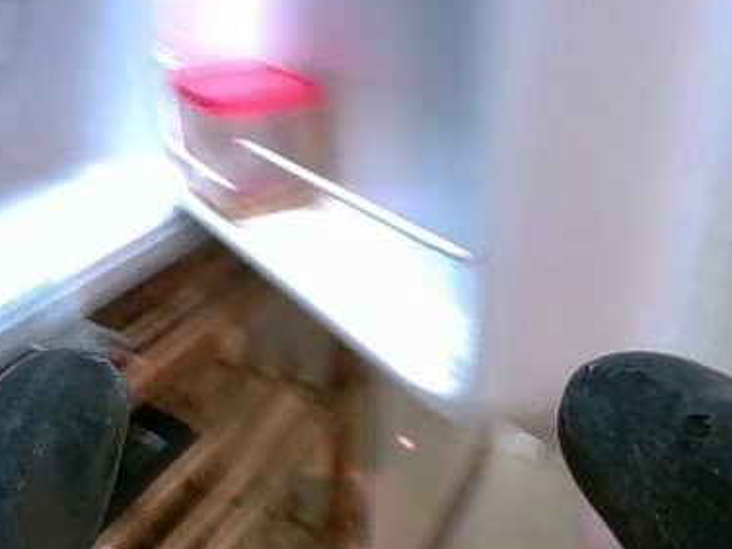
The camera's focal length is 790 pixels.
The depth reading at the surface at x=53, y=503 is 2.8 in.
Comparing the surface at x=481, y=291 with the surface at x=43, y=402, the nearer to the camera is the surface at x=43, y=402.
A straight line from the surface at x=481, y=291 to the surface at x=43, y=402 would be 8.0 in long.
